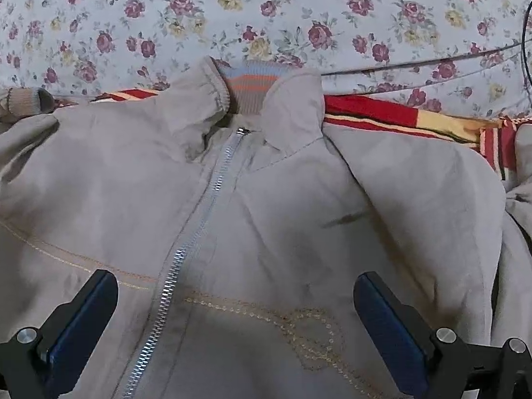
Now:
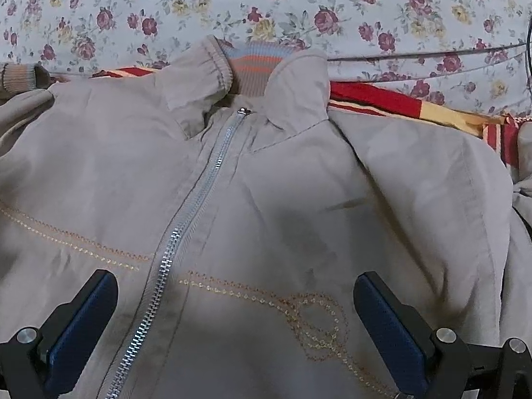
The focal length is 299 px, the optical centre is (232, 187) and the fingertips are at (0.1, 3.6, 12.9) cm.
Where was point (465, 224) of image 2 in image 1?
[456, 237]
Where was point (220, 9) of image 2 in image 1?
[216, 29]
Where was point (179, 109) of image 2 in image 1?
[179, 131]
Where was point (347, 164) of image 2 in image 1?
[342, 180]
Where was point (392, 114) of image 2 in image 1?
[389, 126]
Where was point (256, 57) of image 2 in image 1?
[252, 76]
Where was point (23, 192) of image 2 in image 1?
[33, 216]
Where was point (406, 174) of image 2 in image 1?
[400, 188]
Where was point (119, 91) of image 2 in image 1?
[121, 115]
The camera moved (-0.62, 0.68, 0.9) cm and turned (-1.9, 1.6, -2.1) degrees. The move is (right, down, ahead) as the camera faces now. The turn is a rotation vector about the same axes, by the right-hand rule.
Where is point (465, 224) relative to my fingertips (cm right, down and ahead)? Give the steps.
In image 1: (456, 237)
Lens distortion: too large to triangulate
Depth ≈ 11.5 cm
Right of the camera ≈ 11.6 cm
Down from the camera ≈ 1.8 cm
From the fingertips = (right, down, depth) - fingertips = (11.6, 1.8, 11.5) - (0.1, 3.6, 12.9) = (11.5, -1.8, -1.4) cm
If I closed now, would that point be between the fingertips? no
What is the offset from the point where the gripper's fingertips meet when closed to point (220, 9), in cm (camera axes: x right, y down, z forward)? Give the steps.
In image 1: (216, 29)
Lens distortion: too large to triangulate
Depth ≈ 27.6 cm
Right of the camera ≈ -1.2 cm
Down from the camera ≈ -18.8 cm
From the fingertips = (right, down, depth) - fingertips = (-1.2, -18.8, 27.6) - (0.1, 3.6, 12.9) = (-1.3, -22.4, 14.7) cm
If I closed now, would that point be between the fingertips? no
